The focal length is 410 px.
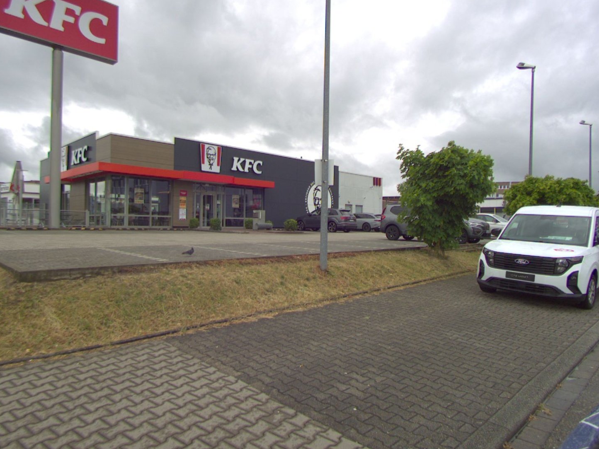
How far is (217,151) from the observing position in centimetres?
2763

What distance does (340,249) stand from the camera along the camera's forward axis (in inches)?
435

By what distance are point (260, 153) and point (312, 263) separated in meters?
23.4

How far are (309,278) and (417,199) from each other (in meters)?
4.79

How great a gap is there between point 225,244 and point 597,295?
8.62 m

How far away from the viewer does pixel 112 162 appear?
21474 millimetres

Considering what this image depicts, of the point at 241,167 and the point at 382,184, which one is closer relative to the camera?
the point at 241,167

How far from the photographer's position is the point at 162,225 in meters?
25.0

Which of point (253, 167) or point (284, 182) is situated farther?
point (284, 182)

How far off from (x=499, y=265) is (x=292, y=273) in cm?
373

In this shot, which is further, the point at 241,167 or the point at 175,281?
the point at 241,167

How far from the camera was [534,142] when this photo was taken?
59.6 ft

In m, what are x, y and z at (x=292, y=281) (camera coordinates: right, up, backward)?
(-0.14, -0.97, -7.29)

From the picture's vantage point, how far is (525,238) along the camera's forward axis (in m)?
8.31

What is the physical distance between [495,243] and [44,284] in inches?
298

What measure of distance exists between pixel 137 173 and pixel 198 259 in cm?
1776

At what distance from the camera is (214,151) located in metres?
27.5

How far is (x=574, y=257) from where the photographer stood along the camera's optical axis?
738 centimetres

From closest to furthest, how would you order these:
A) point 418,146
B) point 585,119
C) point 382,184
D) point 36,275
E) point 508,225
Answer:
point 36,275 → point 508,225 → point 418,146 → point 585,119 → point 382,184

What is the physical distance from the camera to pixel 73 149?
26.2 meters

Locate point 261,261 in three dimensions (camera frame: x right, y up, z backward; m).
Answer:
(-0.72, -0.67, -7.64)

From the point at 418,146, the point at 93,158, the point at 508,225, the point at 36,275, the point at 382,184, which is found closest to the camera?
the point at 36,275

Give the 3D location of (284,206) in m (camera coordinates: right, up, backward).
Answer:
(-1.26, 1.37, -32.67)
